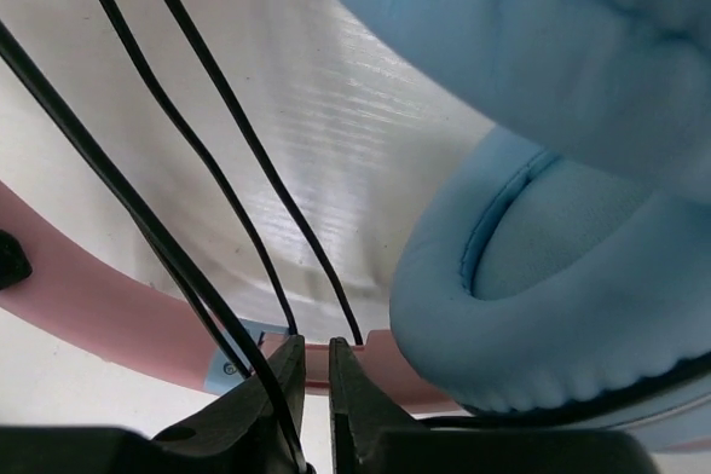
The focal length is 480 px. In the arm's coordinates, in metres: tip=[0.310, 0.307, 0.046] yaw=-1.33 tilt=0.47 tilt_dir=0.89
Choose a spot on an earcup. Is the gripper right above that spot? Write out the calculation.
Earcup: at (521, 319)
Spot straight below the gripper: (341, 305)
Error right in the picture ≈ 0.055 m
Error up in the picture ≈ 0.035 m (as if seen from straight overhead; perspective puts the point's pixel below the landing spot)
Picture right, in the arm's axes = (cos(yaw), sin(yaw)) = (cos(-1.33), sin(-1.33)) = (0.238, -0.971)
Picture up, in the arm's axes = (-sin(yaw), cos(yaw)) = (0.971, 0.238)
Move = error right × picture right + error up × picture up = 0.055 × (0.238, -0.971) + 0.035 × (0.971, 0.238) = (0.047, -0.045) m
Target = tip + move = (0.310, 0.307) + (0.047, -0.045) = (0.357, 0.262) m
Length of the move = √(0.047² + (-0.045)²) = 0.065 m
Lined up (within 0.02 m)? 0.065 ≥ 0.02, so no
